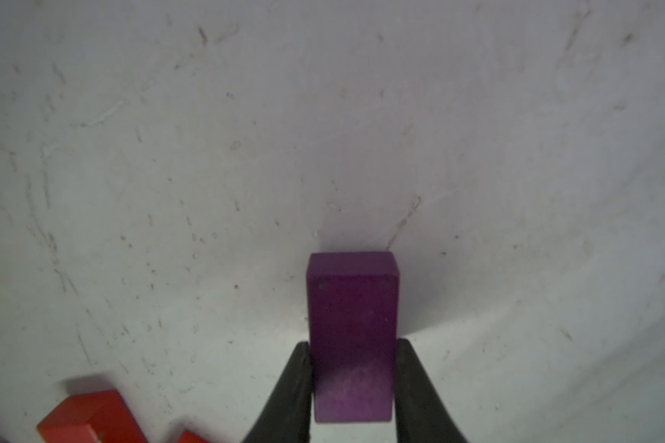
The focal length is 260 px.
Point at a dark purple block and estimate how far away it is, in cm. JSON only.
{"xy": [351, 280], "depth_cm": 7.9}
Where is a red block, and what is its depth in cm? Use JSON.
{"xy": [93, 418], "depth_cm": 11.4}
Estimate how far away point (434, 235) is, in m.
0.09
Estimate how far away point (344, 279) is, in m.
0.08
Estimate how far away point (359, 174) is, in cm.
8.7
